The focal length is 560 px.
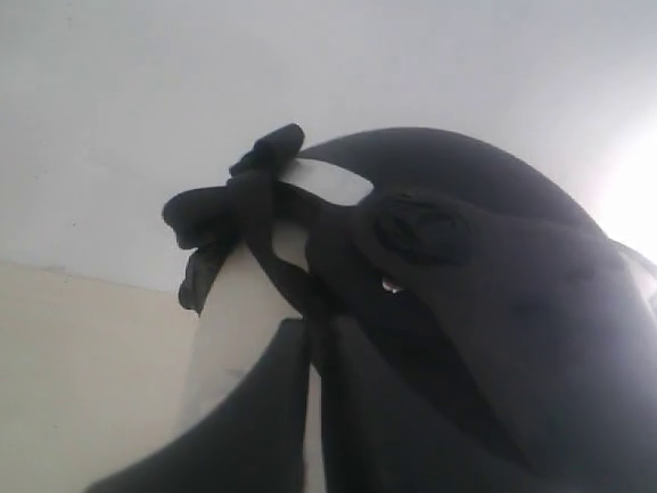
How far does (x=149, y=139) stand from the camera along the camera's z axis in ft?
1.943

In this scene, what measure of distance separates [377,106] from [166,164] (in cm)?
26.0

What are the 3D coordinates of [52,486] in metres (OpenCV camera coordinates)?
(-0.219, 0.191, 0.454)

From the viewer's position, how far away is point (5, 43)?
1.533 ft

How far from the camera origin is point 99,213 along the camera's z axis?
624mm

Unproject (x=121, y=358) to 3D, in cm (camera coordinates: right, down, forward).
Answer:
(-23.4, 12.6, 63.8)

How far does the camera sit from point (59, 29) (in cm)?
48.0

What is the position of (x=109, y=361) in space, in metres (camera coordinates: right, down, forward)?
(-0.240, 0.126, 0.622)

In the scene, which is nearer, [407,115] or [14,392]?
[14,392]

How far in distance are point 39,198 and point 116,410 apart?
0.751 feet

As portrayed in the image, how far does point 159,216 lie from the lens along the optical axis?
0.668 metres

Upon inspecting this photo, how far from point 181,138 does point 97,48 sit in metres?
0.129

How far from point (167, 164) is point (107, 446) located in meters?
0.294

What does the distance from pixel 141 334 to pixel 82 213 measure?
172mm

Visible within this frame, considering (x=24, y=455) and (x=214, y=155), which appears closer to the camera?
(x=24, y=455)

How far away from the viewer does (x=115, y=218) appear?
0.640 metres

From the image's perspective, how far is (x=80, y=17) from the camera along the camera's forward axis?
18.95 inches

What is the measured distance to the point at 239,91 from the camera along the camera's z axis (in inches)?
23.59

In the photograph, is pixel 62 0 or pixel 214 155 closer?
pixel 62 0

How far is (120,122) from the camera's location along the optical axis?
1.848ft

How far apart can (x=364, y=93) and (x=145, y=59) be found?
255mm
